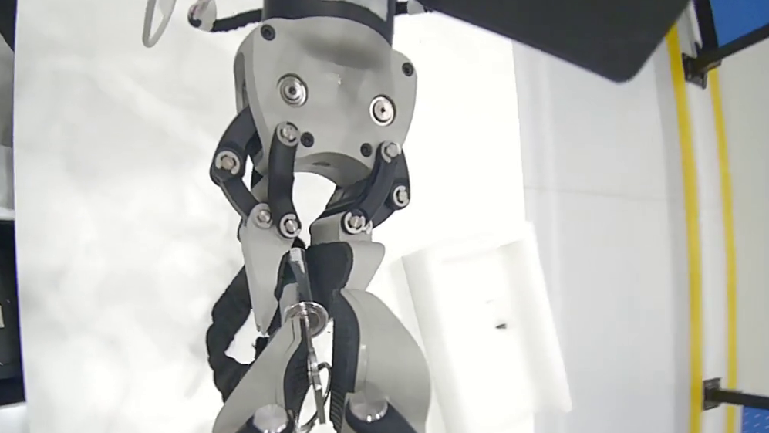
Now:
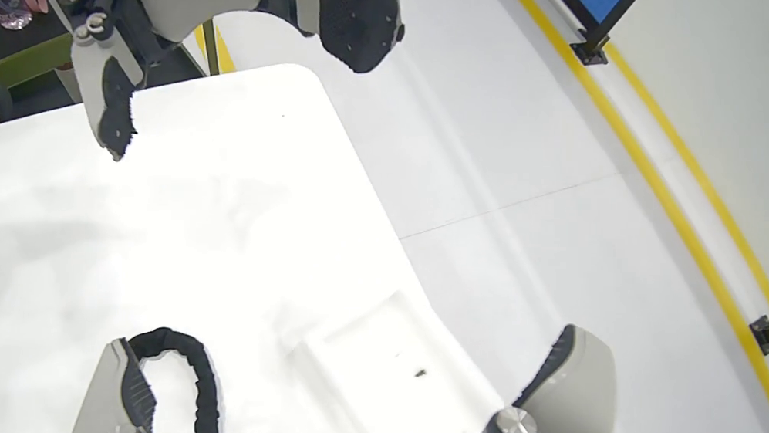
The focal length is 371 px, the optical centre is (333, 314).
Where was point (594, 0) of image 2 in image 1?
[724, 20]
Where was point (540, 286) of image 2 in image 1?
[559, 279]
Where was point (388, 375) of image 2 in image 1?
[473, 318]
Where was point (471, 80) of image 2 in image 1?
hidden
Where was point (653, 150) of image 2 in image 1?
[704, 193]
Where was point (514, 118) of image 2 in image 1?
[605, 104]
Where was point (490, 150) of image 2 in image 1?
[571, 128]
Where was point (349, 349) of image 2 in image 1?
[448, 280]
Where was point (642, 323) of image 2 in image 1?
[624, 345]
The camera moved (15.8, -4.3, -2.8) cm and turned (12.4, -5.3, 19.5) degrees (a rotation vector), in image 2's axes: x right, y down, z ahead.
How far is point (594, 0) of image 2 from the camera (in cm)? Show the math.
Match in image 1: (724, 20)
Lens distortion: too large to triangulate
Depth by eye ≈ 154.2 cm
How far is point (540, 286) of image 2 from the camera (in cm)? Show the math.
Match in image 1: (559, 279)
Lens distortion: small
Corrected for the turn = (559, 279) rotated by (-12.4, 5.3, -19.5) degrees = (591, 276)
Parallax in x = 591 - 540 = 51 px
Pixels from centre = 591 - 333 = 258 px
Depth = (focal length * move right - pixels from centre * move ahead) / parallax = (371 * 15.8 - 258 * (-2.8)) / 51 = (5861.8 - (-722.4)) / 51 = 6584.2 / 51 = 129.1 cm
